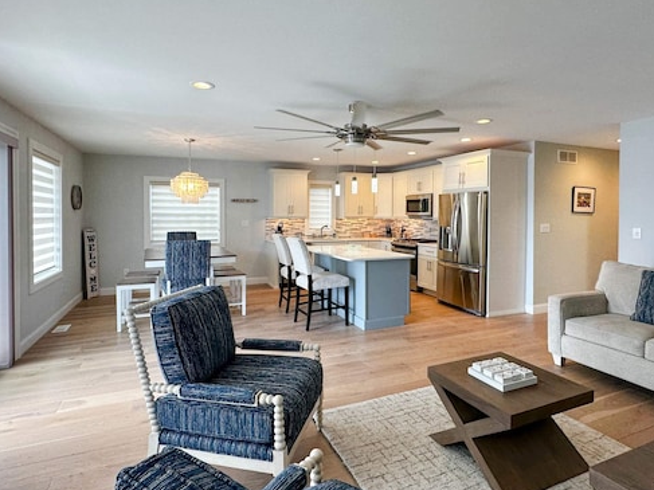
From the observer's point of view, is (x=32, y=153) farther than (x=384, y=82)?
Yes

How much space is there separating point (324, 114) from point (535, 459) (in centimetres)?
357

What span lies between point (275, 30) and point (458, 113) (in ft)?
8.09

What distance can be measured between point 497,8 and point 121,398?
3477 millimetres

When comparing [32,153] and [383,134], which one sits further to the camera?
[32,153]

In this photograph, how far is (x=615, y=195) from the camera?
20.9 ft

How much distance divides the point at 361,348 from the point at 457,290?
2412 millimetres

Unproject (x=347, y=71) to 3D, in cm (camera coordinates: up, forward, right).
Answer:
(126, 320, 15)

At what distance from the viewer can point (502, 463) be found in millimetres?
2121

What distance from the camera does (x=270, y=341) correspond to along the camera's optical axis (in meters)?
2.64

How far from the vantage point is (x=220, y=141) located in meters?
6.13

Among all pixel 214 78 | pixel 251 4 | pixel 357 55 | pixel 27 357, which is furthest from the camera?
pixel 27 357

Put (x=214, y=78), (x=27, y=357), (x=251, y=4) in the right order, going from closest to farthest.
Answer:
(x=251, y=4)
(x=214, y=78)
(x=27, y=357)

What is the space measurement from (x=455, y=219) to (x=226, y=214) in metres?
4.18

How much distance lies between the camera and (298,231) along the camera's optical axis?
8577 mm

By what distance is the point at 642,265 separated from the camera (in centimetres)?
455

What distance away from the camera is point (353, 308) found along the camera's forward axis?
5371mm

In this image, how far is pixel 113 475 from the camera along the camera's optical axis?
2244 mm

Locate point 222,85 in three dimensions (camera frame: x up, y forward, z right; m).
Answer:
(1.29, 3.58, -0.84)

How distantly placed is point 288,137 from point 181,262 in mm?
2084

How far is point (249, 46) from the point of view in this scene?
279 cm

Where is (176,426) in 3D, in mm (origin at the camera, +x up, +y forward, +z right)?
(-872, 2064, -720)

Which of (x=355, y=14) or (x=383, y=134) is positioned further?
(x=383, y=134)
